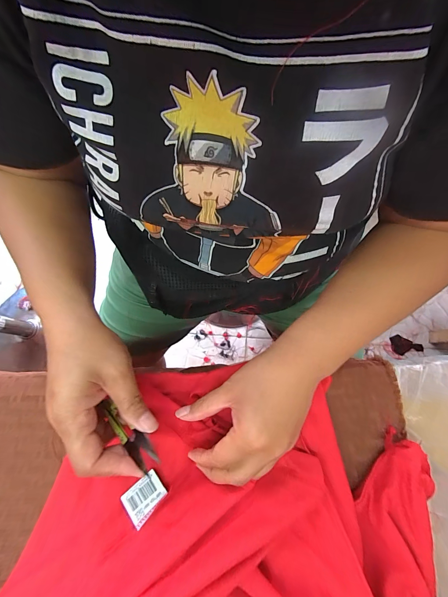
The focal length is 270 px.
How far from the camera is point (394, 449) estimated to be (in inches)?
9.83

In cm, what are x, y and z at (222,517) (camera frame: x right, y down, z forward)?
(-0.1, 17.9, 21.9)

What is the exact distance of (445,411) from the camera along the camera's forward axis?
0.284 meters

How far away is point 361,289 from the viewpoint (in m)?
0.237

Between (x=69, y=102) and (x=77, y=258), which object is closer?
(x=69, y=102)

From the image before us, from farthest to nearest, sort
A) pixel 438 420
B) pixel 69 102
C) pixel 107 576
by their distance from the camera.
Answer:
pixel 438 420 → pixel 107 576 → pixel 69 102

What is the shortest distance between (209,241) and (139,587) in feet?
0.905

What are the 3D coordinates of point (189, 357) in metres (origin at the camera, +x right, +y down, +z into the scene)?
(-0.125, 0.212, 0.959)

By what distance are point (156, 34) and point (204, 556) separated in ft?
1.104

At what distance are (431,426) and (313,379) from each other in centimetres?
16.1

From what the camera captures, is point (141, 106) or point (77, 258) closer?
point (141, 106)

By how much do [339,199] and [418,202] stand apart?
7.1 cm

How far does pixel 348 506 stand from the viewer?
0.782 feet

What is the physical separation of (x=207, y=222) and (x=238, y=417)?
0.512 feet

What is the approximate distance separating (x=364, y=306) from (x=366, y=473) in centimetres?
17.1

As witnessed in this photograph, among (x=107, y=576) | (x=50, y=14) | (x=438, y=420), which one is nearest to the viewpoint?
(x=50, y=14)

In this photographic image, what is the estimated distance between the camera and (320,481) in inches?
9.34

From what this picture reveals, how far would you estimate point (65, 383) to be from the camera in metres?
0.189

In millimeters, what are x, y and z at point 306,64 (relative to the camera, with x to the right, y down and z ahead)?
(43, -123, 140)

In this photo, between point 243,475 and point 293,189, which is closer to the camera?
point 293,189

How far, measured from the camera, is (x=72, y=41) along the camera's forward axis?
14.5 cm

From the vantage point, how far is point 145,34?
137 millimetres

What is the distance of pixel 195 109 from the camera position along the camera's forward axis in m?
0.163
